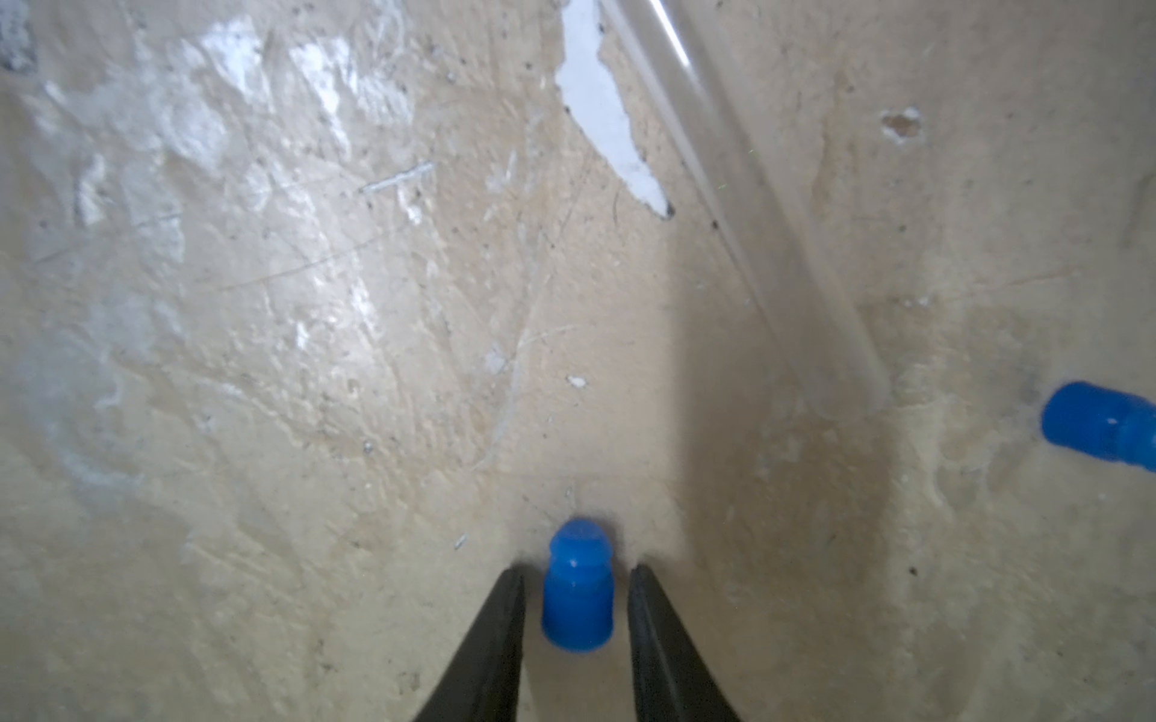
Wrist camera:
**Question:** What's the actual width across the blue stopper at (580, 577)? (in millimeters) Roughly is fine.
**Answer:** 15

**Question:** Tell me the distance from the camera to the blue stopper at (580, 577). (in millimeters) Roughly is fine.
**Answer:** 86

